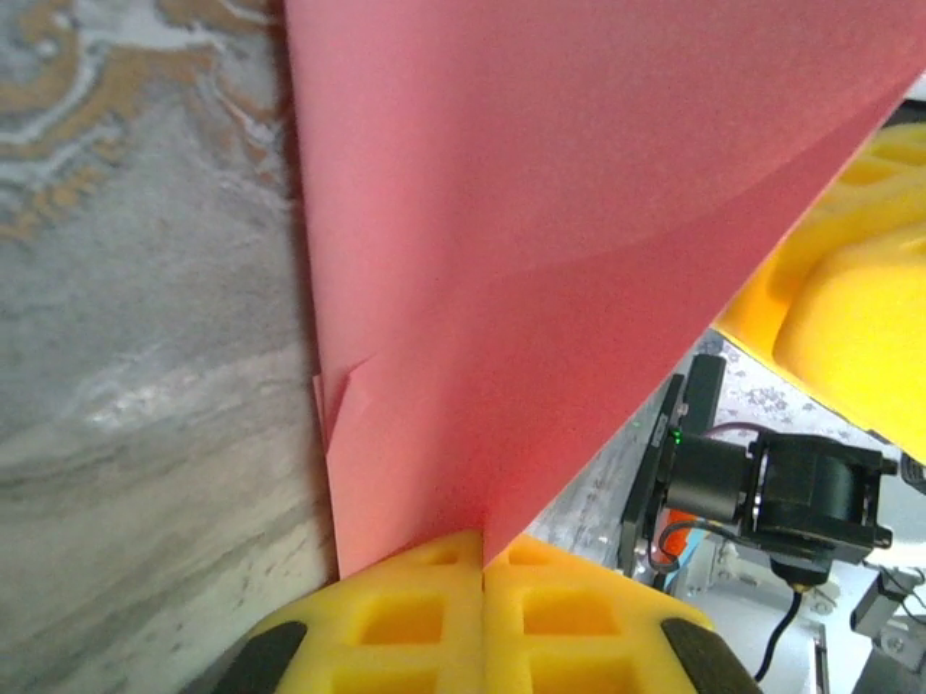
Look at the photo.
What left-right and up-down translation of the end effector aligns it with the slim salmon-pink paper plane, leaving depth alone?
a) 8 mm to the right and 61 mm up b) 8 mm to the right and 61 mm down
a
